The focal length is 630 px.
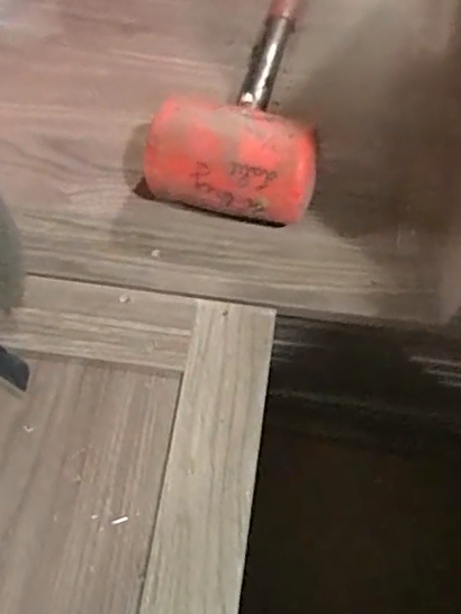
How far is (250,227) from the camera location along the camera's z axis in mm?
432

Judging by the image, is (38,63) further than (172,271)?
Yes

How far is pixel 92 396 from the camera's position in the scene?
15.08 inches

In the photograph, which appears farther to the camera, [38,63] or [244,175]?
[38,63]

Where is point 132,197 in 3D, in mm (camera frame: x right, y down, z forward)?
(-69, -76, 447)

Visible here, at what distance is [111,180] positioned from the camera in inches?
17.90

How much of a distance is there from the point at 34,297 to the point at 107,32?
0.813 feet

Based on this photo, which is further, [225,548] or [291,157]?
[291,157]

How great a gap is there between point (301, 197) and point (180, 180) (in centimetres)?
7.7

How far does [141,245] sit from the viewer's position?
1.398ft

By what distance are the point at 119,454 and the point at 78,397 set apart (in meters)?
0.045

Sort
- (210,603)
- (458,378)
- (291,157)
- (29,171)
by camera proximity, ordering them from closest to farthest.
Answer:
(210,603) → (291,157) → (29,171) → (458,378)

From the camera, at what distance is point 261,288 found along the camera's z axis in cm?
41.0

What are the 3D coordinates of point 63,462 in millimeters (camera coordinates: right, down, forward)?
(-97, 91, 366)

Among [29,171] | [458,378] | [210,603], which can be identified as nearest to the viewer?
[210,603]

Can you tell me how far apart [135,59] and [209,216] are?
0.165 metres

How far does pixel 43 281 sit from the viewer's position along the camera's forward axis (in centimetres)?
41.1

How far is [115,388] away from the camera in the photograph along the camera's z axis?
387mm

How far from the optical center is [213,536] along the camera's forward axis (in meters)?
0.343

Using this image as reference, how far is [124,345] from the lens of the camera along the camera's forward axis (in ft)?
1.296

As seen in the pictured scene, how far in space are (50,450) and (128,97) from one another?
0.911 feet

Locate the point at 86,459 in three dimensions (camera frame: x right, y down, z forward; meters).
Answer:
(-0.084, 0.089, 0.367)

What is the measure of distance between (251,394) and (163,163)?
0.497ft
